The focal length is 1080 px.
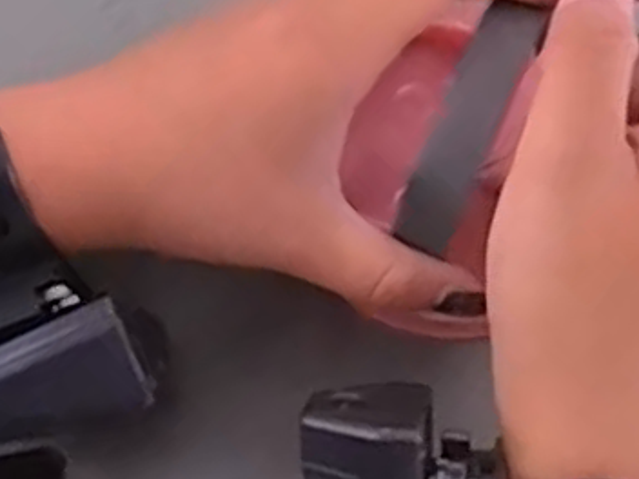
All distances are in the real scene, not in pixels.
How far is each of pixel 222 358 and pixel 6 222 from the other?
83 millimetres

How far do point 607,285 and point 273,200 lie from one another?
0.266ft

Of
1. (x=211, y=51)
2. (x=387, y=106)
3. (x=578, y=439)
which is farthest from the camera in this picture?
(x=387, y=106)

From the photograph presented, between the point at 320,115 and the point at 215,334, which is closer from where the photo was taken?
the point at 320,115

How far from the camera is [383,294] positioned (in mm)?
273

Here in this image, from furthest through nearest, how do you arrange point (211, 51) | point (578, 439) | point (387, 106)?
point (387, 106), point (211, 51), point (578, 439)

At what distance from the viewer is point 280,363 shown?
31.4cm

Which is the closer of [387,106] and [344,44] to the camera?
[344,44]

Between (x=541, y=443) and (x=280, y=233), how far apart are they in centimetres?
7.8

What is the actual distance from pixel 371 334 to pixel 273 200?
0.067 meters

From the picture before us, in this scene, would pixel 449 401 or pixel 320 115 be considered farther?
pixel 449 401

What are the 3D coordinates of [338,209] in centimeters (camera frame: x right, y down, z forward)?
(0.5, -0.8, 27.4)

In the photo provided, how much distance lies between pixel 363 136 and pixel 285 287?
1.90 inches

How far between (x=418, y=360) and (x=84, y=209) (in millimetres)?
112

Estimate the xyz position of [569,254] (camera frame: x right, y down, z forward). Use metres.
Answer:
(0.054, 0.003, 0.243)

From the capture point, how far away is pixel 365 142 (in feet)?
0.997

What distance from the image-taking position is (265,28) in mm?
267

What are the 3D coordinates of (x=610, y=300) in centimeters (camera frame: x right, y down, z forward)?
(6.3, 1.3, 24.2)

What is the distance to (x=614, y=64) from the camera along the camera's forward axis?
0.245 metres

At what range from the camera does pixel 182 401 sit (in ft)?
1.010

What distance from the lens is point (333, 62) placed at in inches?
10.46

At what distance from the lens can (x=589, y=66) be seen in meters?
0.244

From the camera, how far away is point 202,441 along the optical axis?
311mm
